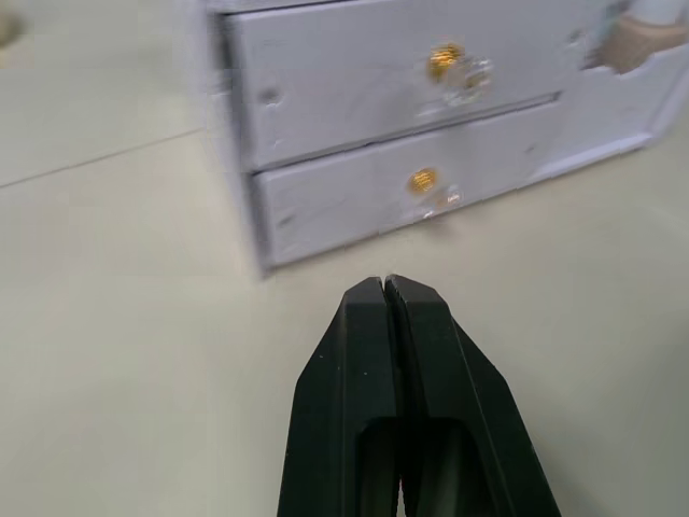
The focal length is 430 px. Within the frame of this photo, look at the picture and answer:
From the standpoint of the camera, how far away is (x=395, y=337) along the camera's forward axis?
74 millimetres

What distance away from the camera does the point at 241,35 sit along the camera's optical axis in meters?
0.123

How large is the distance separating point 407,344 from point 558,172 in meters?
0.222

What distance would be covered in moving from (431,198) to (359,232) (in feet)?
0.130

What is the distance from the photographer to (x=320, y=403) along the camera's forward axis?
61 millimetres

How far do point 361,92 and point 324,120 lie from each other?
0.053ft

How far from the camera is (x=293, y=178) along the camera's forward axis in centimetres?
16.7

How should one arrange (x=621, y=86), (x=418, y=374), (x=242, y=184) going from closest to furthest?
1. (x=418, y=374)
2. (x=242, y=184)
3. (x=621, y=86)

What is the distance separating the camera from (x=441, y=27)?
0.142 meters

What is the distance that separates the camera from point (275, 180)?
16.5 centimetres

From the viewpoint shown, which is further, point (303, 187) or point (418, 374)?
point (303, 187)

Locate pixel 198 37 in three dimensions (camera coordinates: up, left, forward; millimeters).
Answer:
(68, 46, 131)

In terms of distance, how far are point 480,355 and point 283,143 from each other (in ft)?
0.370

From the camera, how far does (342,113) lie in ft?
0.505

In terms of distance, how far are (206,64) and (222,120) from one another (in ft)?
0.064

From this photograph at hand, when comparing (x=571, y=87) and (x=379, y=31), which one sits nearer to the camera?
(x=379, y=31)

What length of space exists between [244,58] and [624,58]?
9.17 inches

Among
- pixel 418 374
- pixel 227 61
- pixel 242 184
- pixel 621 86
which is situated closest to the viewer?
pixel 418 374

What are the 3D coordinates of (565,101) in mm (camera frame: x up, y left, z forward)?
(75, -107, 203)

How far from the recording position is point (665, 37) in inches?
9.34

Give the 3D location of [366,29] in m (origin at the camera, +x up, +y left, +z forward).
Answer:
(0.072, -0.007, 0.134)

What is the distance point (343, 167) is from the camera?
0.566ft

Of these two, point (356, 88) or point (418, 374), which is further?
point (356, 88)
